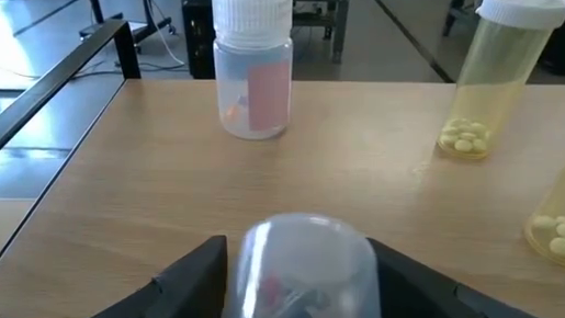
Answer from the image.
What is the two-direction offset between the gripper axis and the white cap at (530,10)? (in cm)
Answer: To line the gripper up with the white cap at (530,10) in its own frame, it should move 7.7 cm to the right and 7.2 cm up.
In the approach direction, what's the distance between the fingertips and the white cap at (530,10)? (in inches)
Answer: 1.3 in more.
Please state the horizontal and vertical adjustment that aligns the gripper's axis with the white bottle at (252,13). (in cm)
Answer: You'd move 1.5 cm to the left and 7.3 cm up.
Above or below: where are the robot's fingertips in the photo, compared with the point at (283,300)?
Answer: In the photo, the robot's fingertips are above the point at (283,300).
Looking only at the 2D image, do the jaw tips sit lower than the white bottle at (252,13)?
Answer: Yes.
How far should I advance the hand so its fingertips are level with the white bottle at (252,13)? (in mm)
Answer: 50 mm or so.
